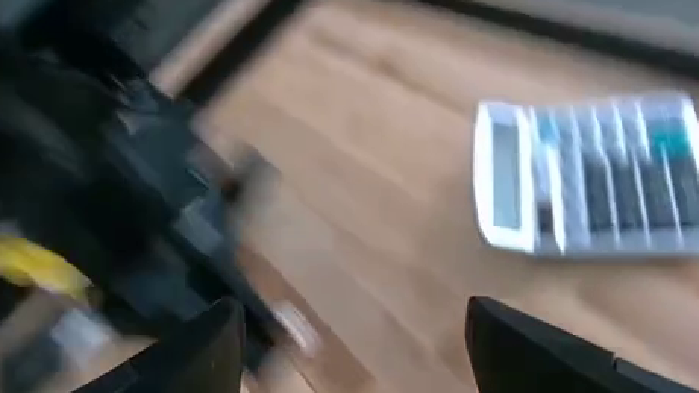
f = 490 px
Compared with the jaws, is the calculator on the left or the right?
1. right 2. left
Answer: 1
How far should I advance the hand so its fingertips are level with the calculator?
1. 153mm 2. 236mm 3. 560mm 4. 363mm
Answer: 2
